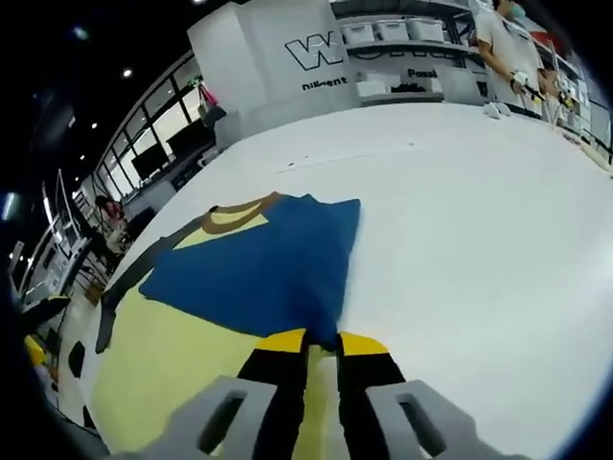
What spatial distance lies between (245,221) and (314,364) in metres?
0.198

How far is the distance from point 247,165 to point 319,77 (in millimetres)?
2182

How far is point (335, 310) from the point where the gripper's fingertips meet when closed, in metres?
0.009

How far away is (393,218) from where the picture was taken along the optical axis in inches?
7.30

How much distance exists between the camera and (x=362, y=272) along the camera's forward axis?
0.152m

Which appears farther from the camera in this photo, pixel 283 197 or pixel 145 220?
pixel 145 220

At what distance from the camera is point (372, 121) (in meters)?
0.493

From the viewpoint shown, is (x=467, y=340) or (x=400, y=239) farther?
(x=400, y=239)

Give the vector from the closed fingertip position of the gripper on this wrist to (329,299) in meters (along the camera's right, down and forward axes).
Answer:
(-0.003, -0.015, 0.005)

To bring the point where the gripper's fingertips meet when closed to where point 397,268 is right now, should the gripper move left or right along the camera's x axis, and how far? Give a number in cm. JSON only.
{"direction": "right", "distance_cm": 4.9}

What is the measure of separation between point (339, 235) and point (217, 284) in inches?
5.09

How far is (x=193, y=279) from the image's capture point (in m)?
0.198

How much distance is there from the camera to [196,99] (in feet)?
7.377

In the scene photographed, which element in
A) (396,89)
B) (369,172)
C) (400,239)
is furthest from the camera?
(396,89)

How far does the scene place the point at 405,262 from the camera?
0.147 meters

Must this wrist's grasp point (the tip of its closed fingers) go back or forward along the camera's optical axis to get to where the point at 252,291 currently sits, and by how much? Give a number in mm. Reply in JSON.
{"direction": "forward", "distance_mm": 36}

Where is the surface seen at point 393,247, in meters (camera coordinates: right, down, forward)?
(0.062, 0.006, 0.160)

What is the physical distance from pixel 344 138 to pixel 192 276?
15.76 inches

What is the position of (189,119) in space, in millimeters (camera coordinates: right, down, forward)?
(-2205, -2067, 2460)

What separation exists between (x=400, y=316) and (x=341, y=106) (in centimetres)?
253.6

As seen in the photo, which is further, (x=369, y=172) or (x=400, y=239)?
(x=369, y=172)

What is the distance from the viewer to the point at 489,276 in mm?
110

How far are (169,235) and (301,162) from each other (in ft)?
0.994

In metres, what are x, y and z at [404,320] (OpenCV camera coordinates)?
(0.056, 0.052, 0.114)

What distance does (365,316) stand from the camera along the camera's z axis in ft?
0.411

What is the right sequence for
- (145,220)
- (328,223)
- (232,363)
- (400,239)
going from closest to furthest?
1. (232,363)
2. (400,239)
3. (328,223)
4. (145,220)

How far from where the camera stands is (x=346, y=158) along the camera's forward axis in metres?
0.321
